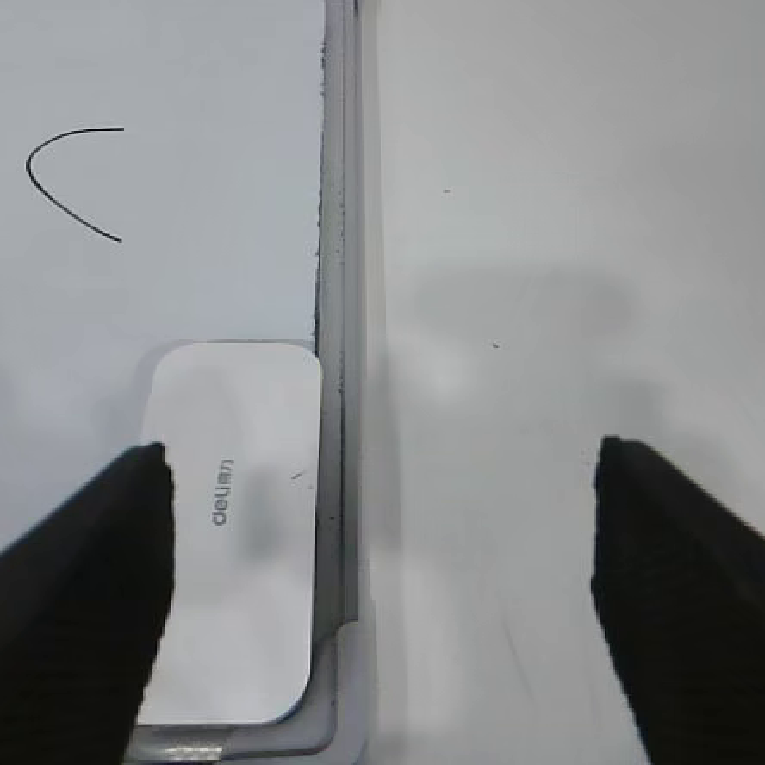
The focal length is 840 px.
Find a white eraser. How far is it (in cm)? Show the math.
Position in the image: (240, 516)
Endpoints: (224, 729), (234, 343)
Apparent span = √((234 − 224)² + (729 − 343)²) = 386 px
True span ≈ 14.6 cm
Depth = focal length × true span / apparent span = 840 × 14.6 / 386 = 31.8 cm
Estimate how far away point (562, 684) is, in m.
0.305
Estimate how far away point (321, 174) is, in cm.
42.5
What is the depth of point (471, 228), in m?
0.419
